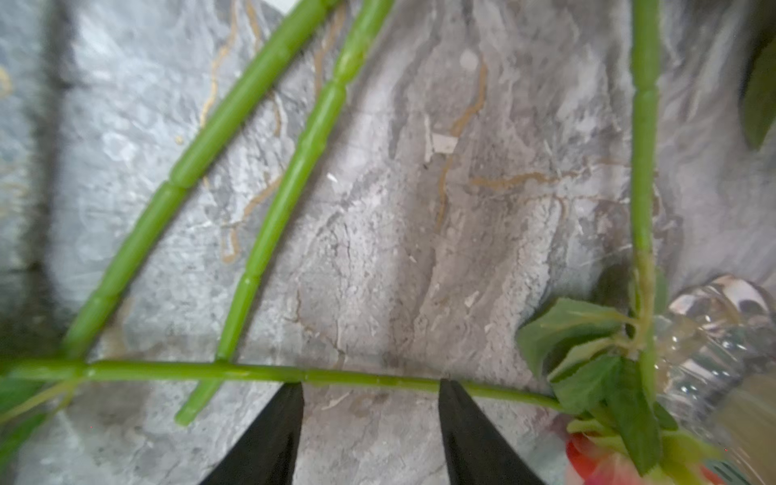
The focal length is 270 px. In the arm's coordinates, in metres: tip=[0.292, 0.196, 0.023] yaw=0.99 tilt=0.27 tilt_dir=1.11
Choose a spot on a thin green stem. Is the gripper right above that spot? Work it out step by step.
Thin green stem: at (295, 31)
Going straight down, the gripper lands at: (364, 357)
Error right in the picture ≈ -0.015 m
Error up in the picture ≈ 0.100 m
Picture right, in the arm's axes = (cos(yaw), sin(yaw)) = (cos(0.99), sin(0.99)) = (0.549, 0.836)
Picture up, in the arm's axes = (-sin(yaw), cos(yaw)) = (-0.836, 0.549)
Move = error right × picture right + error up × picture up = -0.015 × (0.549, 0.836) + 0.100 × (-0.836, 0.549) = (-0.092, 0.042) m
Target = tip + move = (0.292, 0.196) + (-0.092, 0.042) = (0.200, 0.238) m
Distance to move = √((-0.092)² + 0.042²) = 0.101 m
Lined up (within 0.02 m)? 0.101 ≥ 0.02, so no
